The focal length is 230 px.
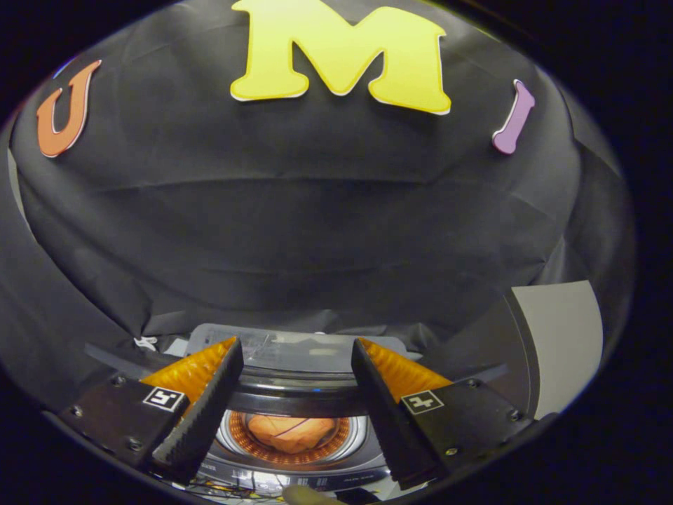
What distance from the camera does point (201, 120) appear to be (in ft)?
0.786

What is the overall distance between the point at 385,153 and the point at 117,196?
0.545m

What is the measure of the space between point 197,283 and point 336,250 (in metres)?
0.378

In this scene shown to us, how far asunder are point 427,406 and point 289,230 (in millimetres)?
417

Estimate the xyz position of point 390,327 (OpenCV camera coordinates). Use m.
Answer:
(0.206, 0.316, 0.779)

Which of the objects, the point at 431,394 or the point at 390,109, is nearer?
the point at 431,394

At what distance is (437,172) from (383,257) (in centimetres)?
25.9

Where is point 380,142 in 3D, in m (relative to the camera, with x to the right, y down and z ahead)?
(0.079, -0.208, 0.328)

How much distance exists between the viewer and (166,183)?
12.11 inches

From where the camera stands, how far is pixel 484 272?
1.990 ft

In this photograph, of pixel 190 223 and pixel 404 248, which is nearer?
pixel 190 223

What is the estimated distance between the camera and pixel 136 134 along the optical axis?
207 mm

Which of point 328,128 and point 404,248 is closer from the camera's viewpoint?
point 328,128

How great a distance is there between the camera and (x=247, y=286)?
54.2 centimetres

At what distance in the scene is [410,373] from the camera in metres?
0.103

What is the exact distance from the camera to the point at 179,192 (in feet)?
1.079

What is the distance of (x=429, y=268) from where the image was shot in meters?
0.579

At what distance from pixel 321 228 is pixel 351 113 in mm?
257

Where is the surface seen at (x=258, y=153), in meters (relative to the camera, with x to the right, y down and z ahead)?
(-0.119, -0.181, 0.312)

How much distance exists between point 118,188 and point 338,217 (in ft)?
1.547

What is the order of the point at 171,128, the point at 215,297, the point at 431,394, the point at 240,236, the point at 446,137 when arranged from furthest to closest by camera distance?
1. the point at 215,297
2. the point at 240,236
3. the point at 446,137
4. the point at 171,128
5. the point at 431,394

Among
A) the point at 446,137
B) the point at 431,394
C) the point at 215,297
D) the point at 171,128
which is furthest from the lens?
the point at 215,297

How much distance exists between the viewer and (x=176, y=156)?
0.273 meters
